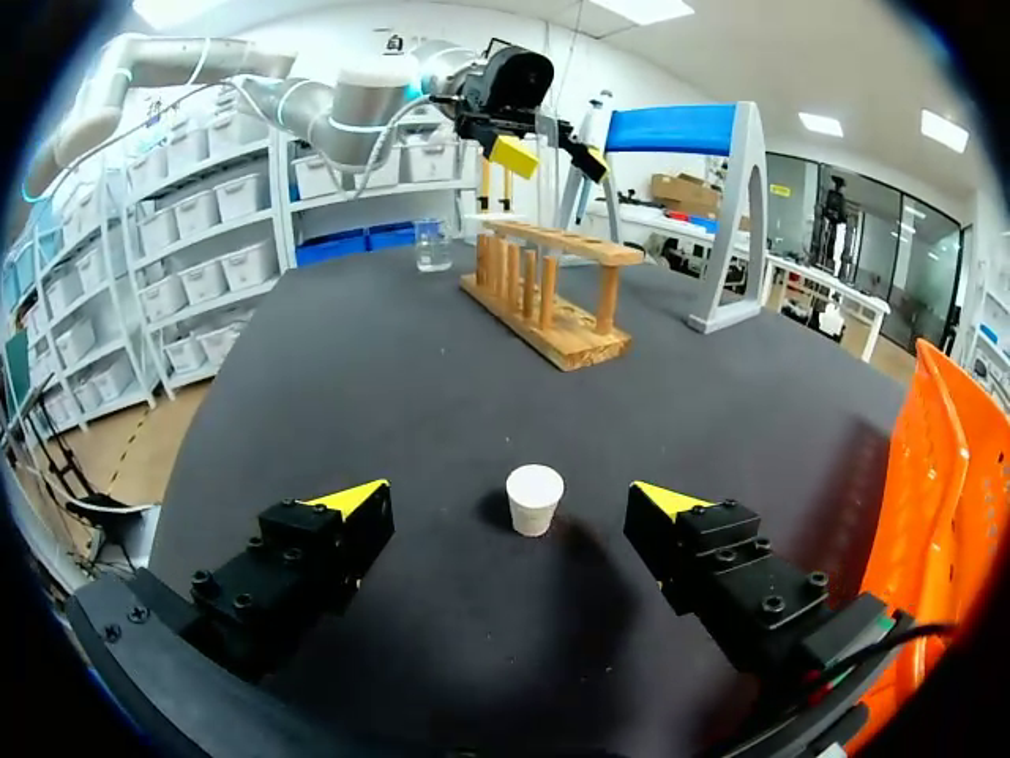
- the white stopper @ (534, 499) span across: 0.7 in.
